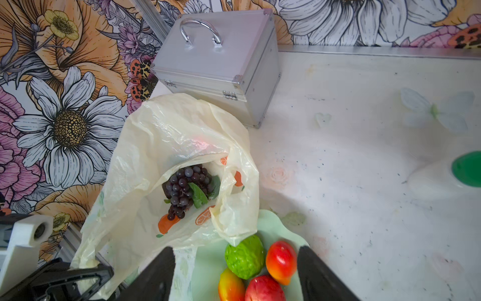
How far is it from the fingertips to the pale-yellow plastic bag at (179, 132)?
About 12.6in.

With respect to the gripper, is the green dish at (211, 265) located on the left or on the right?
Left.

How far ahead along the tool axis is the red apple at (264, 290) from the TCP?
About 3.6in.

